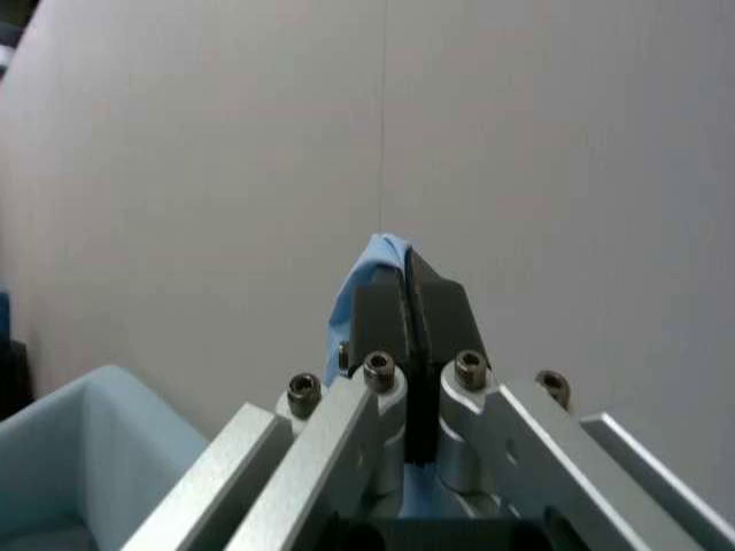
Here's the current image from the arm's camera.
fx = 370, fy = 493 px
Input: how far between the spot at 498,354 and the spot at 25,509
Give it in m.
Output: approx 1.409 m
Input: What's the camera's distance to the spot at 25,509 (m)?
Output: 1.091 m or so.
Input: At what distance from the camera does the spot at 424,179 appear (m)?
Output: It's roughly 0.466 m from the lens.
Input: Has the spot at 498,354 got more than 0.2 m of space between it and the camera? (Y/N)
Output: Y
Input: Looking at this photo, what's the depth of the spot at 611,250 (m)?
Output: Roughly 0.347 m from the viewpoint.
Input: Is the spot at 636,37 in excess of 0.6 m from the lens? (Y/N)
Output: N
Input: How far into the scene is the spot at 547,61, counting from the camera (m)?
Output: Somewhere near 0.378 m.
